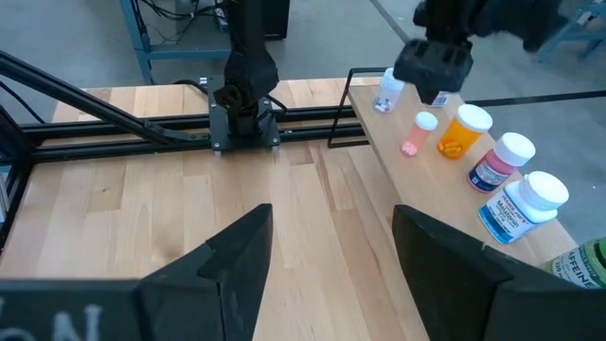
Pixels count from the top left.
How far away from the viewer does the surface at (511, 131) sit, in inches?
75.9 in.

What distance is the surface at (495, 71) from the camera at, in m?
Roughly 2.384 m from the viewpoint.

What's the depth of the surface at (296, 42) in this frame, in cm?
227.0 cm or so.

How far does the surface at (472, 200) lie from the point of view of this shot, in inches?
About 15.3 in.

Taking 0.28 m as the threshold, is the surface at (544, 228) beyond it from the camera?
yep

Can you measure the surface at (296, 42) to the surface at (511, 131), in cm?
My estimate is 158.7 cm.

